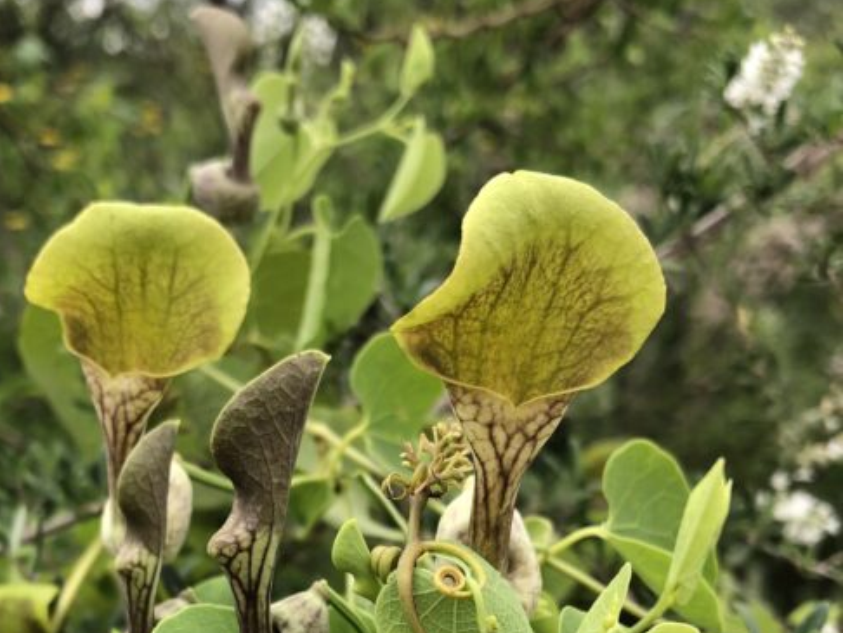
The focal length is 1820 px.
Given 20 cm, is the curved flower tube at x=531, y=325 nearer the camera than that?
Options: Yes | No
No
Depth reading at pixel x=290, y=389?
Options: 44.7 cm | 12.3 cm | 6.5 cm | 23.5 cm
23.5 cm
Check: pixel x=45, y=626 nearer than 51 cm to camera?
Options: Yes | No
Yes
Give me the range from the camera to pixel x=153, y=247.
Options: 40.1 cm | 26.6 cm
26.6 cm
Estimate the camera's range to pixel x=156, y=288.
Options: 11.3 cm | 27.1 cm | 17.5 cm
27.1 cm
